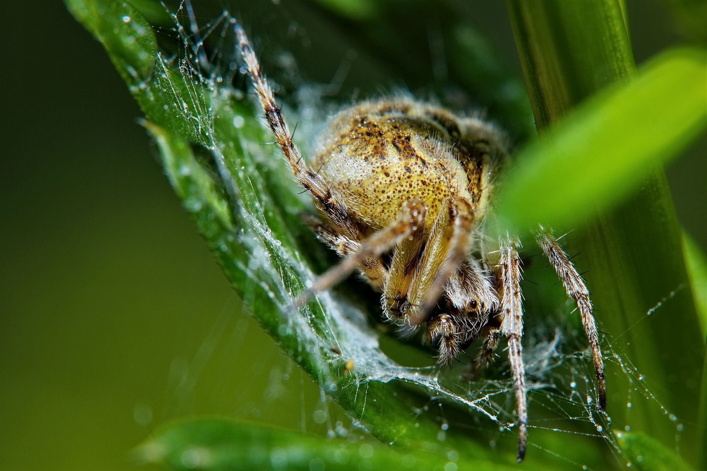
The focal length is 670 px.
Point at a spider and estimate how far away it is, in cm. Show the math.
Position in the image: (423, 224)
Edges: (239, 27), (603, 408)
Size in the image = √((603 − 239)² + (408 − 27)²) = 527 px
Actual size ≈ 1.8 cm
Distance = focal length × actual size ÷ size in the image = 670 × 1.8 ÷ 527 = 2.3 cm
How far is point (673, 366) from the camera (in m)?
0.017
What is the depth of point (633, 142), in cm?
1.2
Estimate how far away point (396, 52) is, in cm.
2.2
